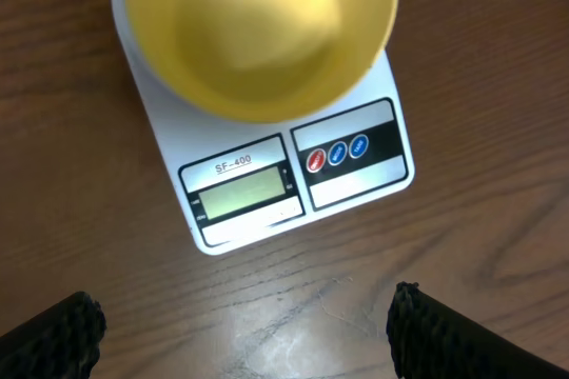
For alignment with the scale at <266, 178>, the direction of travel is right.
Measured from the fingertips, the pale-yellow round shallow bowl at <260, 59> is 14.4 centimeters away.
